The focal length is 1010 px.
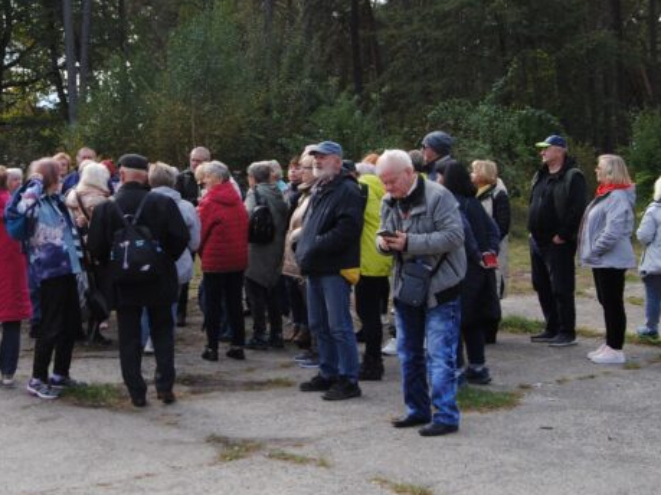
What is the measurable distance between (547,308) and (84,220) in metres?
4.52

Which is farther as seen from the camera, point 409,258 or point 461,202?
point 461,202

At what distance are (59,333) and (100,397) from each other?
0.58m

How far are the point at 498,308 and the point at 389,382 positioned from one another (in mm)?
1121

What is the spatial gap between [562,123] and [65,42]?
17.6 metres

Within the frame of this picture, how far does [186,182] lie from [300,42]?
13401 mm

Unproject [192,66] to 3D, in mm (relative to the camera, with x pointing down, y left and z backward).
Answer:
(-3702, 2831, -20336)

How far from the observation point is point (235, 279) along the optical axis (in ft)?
30.6

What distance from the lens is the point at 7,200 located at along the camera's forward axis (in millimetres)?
7852

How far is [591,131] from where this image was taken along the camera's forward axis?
37182mm

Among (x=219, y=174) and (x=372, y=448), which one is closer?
(x=372, y=448)

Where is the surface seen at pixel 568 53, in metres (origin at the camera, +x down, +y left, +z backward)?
(-6.53, -7.92, -34.59)

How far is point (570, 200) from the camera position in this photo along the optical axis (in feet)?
29.7

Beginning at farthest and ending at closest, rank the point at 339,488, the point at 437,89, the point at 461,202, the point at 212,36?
the point at 437,89
the point at 212,36
the point at 461,202
the point at 339,488

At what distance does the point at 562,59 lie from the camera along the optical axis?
35.0 m

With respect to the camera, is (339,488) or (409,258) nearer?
(339,488)

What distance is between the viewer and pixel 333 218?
7.30 metres

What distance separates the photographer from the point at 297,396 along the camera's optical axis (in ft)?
24.9

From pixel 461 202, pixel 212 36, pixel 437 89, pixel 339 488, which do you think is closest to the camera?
pixel 339 488

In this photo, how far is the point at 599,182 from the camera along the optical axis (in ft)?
30.4

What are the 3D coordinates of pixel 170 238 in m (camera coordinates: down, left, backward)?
(-0.07, 1.16, -7.26)

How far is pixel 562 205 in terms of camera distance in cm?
908

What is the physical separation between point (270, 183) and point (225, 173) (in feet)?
1.82
